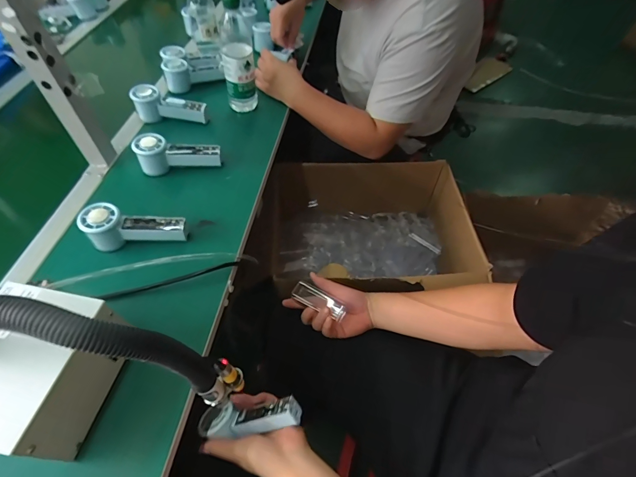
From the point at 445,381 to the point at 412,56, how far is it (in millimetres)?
638

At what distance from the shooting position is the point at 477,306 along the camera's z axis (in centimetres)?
53.1

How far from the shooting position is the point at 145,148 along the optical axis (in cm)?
63.3

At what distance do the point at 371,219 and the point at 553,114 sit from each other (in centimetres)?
193.4

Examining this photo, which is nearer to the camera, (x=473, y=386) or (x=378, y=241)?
(x=473, y=386)

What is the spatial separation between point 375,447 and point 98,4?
1425 millimetres

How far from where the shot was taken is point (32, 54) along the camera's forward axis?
511 millimetres

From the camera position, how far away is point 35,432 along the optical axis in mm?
381

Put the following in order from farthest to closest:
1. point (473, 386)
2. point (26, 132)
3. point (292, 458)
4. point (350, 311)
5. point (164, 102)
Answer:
point (26, 132), point (164, 102), point (350, 311), point (473, 386), point (292, 458)

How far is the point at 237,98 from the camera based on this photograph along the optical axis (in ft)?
2.558

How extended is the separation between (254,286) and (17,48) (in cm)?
54.7

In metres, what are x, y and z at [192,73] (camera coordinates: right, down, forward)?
(-0.304, -0.399, 0.843)

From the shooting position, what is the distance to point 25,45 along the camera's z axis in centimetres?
50.0

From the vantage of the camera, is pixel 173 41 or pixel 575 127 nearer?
pixel 173 41

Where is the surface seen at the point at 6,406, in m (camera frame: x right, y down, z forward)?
(-0.302, 0.163, 0.339)

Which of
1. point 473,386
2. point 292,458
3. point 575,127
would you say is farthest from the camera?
point 575,127

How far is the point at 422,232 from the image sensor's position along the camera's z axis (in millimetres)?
1094

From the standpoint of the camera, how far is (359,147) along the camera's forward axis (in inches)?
33.73

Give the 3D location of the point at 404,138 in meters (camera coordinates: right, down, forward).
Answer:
(0.253, -0.293, 1.023)

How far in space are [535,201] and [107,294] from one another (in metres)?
1.238

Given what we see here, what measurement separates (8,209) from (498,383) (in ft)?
3.804

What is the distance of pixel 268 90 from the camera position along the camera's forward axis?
834mm

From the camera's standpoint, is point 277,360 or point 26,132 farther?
point 26,132
